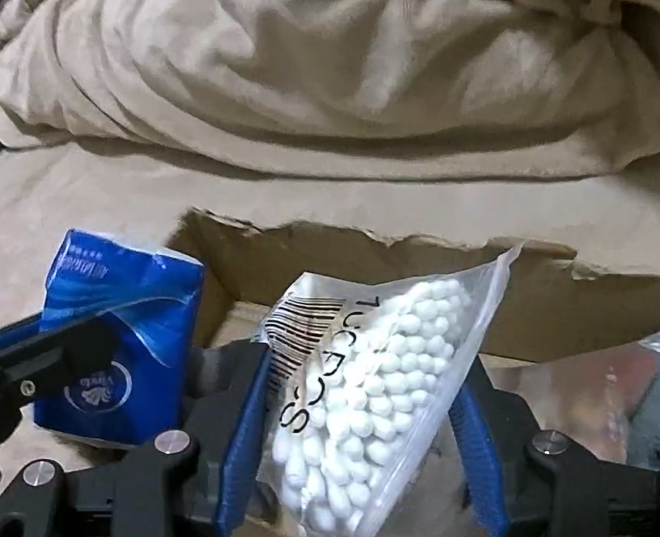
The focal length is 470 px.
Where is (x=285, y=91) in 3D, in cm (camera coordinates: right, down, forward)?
(-3.1, -11.9, 30.0)

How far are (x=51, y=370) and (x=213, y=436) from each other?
0.234 feet

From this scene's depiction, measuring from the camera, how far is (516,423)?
84mm

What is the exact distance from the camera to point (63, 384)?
0.13 metres

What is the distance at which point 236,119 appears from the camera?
0.34 meters

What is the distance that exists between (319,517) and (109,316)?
99 mm

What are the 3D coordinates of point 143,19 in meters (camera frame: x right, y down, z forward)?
(-0.168, -0.213, 0.345)

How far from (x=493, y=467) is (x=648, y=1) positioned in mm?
251

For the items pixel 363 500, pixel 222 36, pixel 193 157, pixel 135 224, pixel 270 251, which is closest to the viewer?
pixel 363 500

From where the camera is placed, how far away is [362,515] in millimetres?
87

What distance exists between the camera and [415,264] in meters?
0.18

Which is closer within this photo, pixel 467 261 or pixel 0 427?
pixel 0 427

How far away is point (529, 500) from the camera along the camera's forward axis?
0.07 meters

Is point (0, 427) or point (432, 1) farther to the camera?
point (432, 1)

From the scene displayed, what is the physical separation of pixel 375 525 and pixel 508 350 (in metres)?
0.13

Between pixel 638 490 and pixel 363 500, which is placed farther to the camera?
pixel 363 500

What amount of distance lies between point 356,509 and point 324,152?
0.27 metres

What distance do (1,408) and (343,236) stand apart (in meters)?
0.14

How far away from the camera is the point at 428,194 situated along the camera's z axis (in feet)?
0.95

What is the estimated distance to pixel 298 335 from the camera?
0.12m

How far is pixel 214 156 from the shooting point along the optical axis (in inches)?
14.35

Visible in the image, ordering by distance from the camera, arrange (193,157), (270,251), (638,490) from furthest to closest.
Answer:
(193,157) > (270,251) > (638,490)

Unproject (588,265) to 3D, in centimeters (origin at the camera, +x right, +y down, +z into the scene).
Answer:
(9.0, 0.0, 14.6)
